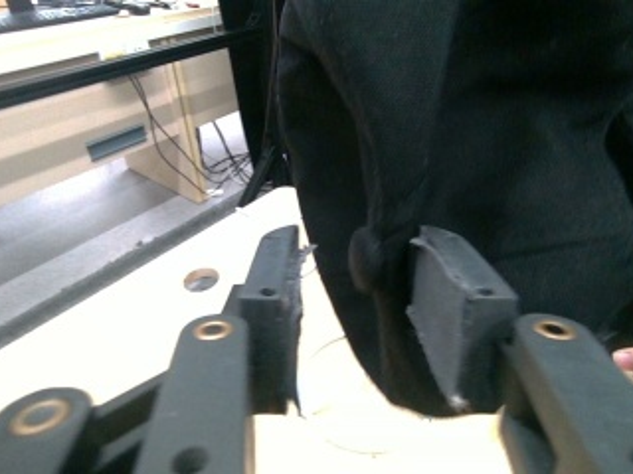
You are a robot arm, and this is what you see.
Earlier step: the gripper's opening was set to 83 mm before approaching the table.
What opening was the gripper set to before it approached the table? The gripper's opening was set to 83 mm.
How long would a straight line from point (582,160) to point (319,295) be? 39.9 centimetres.
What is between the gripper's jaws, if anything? A piece of black cloth is between the gripper's jaws.
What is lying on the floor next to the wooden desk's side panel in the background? Some loose cables
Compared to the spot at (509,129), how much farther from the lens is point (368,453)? 21.5 centimetres.
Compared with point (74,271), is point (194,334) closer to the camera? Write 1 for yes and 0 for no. 1
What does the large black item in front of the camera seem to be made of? Fabric
